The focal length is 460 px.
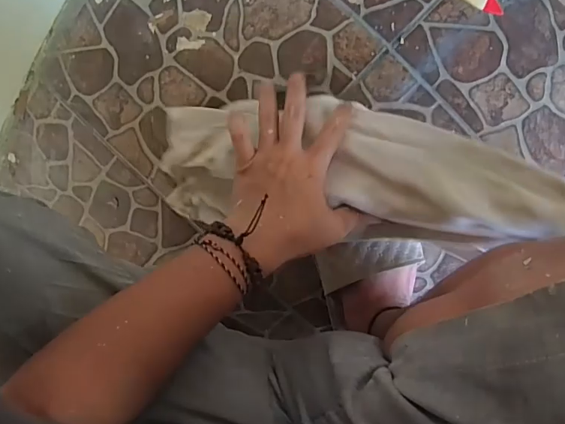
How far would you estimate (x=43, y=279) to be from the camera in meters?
0.282

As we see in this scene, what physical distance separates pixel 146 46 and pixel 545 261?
0.447 meters

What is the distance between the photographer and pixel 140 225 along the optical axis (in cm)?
55.9

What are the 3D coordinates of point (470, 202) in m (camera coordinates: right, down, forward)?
(0.143, -0.006, 0.332)

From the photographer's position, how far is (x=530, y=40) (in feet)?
1.284

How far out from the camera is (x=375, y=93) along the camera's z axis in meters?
0.445

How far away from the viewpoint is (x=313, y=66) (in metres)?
0.451

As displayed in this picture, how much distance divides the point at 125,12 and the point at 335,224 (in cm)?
32.8

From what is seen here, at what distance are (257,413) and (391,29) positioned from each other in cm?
36.3

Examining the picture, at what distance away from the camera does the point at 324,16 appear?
0.428 m

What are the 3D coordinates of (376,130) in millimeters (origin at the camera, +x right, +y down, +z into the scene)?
(82, -71, 392)

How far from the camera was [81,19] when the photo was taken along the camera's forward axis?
46.9cm

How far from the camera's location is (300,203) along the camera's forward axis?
35.7 centimetres

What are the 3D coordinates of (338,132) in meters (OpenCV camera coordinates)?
(0.046, -0.066, 0.381)

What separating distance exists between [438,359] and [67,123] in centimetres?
50.8

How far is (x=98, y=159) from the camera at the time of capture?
0.532 m
